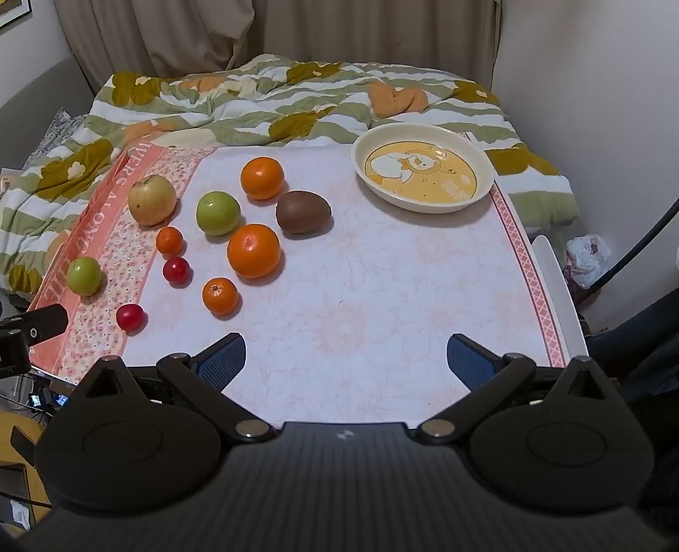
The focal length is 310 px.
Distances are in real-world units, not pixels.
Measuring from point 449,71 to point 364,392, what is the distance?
160.4 centimetres

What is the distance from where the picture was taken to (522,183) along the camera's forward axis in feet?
1.91

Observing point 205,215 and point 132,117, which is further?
point 132,117

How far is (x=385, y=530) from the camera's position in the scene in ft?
0.10

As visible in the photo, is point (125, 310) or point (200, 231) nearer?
point (125, 310)

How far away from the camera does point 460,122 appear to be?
0.86 meters

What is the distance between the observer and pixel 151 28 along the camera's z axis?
96.0 centimetres

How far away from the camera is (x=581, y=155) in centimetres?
71.4

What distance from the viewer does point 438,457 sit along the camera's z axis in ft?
0.15

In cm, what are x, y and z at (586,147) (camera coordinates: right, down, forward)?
(71.1, -33.4, 67.9)

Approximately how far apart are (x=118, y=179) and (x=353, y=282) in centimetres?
46.6

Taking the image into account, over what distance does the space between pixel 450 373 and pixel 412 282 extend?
105 millimetres

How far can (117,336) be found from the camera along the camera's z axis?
0.948 ft

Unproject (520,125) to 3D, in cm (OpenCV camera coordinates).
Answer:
(70.9, -54.7, 104.4)

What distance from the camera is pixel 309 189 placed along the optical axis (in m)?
0.42

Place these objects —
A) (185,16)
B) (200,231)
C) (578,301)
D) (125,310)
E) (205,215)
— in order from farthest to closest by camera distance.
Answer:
1. (185,16)
2. (578,301)
3. (200,231)
4. (205,215)
5. (125,310)

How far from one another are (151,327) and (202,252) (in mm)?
112

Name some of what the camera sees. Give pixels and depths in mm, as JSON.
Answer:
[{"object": "empty dish", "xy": [424, 167], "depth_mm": 440}, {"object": "tablecloth", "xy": [381, 289], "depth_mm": 324}, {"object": "yellow apple", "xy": [152, 200], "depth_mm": 358}, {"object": "kiwi", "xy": [303, 211], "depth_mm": 351}]
